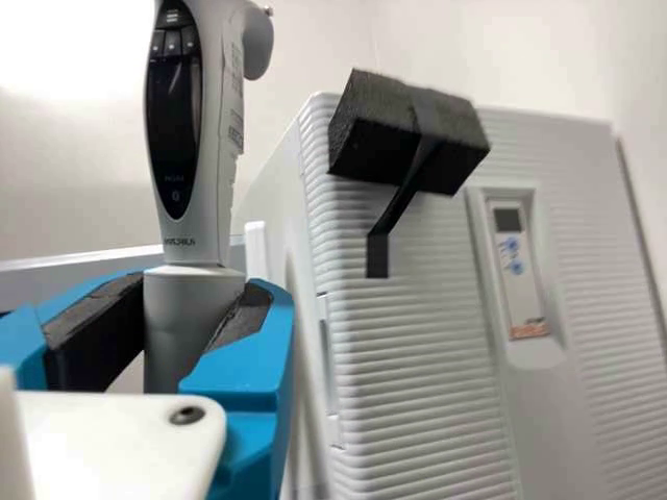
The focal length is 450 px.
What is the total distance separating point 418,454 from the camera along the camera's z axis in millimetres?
316

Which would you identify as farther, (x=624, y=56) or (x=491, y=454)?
(x=624, y=56)

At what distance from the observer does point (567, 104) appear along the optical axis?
544 mm

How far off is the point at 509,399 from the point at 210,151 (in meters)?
0.311

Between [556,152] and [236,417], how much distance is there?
0.429 metres

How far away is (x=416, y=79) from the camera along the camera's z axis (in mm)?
927

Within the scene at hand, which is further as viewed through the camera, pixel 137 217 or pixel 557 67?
pixel 137 217

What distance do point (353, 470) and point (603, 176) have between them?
1.166ft

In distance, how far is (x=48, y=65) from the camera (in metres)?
1.101

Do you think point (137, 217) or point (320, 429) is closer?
point (320, 429)

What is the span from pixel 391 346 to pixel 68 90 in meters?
1.125

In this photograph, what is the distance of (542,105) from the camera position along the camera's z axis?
0.584 m

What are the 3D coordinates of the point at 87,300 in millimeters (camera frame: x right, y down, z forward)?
(-57, 12, 106)

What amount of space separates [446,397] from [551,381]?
94 millimetres

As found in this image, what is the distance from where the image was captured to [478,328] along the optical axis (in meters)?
0.348

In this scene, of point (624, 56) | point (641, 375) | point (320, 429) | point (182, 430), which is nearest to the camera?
point (182, 430)

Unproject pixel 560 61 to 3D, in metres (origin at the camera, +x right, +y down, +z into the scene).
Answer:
(0.274, -0.228, 0.556)

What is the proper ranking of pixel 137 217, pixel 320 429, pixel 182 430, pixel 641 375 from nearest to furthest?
pixel 182 430 → pixel 320 429 → pixel 641 375 → pixel 137 217

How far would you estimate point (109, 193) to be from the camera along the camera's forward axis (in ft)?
3.575

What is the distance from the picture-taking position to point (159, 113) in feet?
0.367

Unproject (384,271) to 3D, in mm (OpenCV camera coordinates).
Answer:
(38, 15, 333)

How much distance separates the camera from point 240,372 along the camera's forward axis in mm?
79

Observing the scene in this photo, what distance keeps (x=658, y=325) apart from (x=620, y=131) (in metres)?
0.199
